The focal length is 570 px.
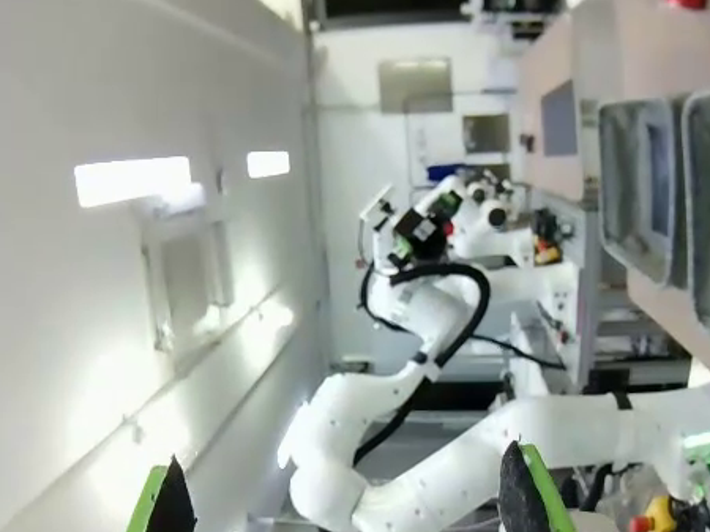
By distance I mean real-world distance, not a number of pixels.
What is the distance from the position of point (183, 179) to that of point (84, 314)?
1.25 metres

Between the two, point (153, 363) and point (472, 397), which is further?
point (472, 397)

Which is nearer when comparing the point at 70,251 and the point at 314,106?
the point at 70,251

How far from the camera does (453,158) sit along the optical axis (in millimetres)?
6379

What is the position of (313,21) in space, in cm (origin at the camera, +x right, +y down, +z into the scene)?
(-43.4, -278.8, 617.7)

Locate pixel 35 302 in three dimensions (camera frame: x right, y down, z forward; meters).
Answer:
(-1.174, 0.117, 1.906)

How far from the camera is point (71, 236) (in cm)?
216.7

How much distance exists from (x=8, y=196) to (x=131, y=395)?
114.3cm

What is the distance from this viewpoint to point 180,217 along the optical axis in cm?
315.9

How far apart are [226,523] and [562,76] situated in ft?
10.48

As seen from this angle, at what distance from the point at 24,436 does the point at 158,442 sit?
99.2cm

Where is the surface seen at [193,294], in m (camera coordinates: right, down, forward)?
(-0.933, 0.158, 3.257)

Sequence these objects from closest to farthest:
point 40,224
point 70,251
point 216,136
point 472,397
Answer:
point 40,224 < point 70,251 < point 216,136 < point 472,397

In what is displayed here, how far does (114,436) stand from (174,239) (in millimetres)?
1172

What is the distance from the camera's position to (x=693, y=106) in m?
0.46

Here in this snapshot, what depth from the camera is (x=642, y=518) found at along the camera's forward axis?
3.050 ft

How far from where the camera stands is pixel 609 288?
1.88 m

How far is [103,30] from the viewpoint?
2407mm

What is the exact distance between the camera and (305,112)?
5984 mm

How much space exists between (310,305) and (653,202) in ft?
17.15

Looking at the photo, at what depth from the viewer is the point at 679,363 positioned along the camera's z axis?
1.94 meters

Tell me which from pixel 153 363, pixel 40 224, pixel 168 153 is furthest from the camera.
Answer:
pixel 168 153

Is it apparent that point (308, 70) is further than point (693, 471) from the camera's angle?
Yes
